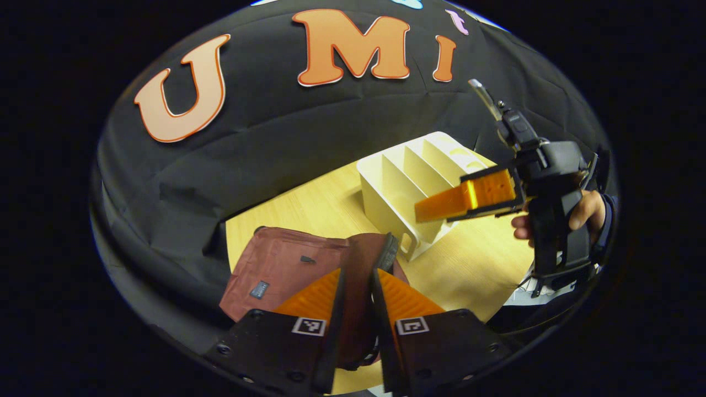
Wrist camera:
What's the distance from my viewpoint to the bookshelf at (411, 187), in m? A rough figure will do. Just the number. 0.40
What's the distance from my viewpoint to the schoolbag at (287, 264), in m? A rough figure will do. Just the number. 0.34
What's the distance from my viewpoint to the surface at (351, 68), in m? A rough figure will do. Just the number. 0.34
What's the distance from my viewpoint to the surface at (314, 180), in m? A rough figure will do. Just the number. 0.68
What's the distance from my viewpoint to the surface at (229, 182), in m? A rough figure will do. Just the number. 0.46
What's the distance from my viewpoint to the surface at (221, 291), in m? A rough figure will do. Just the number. 0.40
